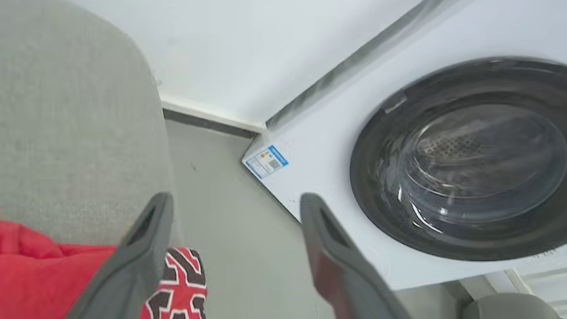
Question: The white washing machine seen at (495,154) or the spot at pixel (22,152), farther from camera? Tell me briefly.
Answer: Probably the white washing machine seen at (495,154).

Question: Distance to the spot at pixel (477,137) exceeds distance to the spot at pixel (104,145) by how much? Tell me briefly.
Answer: Roughly 49.5 cm.

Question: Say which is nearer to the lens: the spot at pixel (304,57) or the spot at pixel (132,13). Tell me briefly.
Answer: The spot at pixel (132,13), it seems.

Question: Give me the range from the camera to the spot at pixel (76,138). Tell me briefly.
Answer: The camera is 23.4 cm from the spot at pixel (76,138).

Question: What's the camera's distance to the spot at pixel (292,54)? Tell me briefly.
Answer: It's about 80.7 cm away.

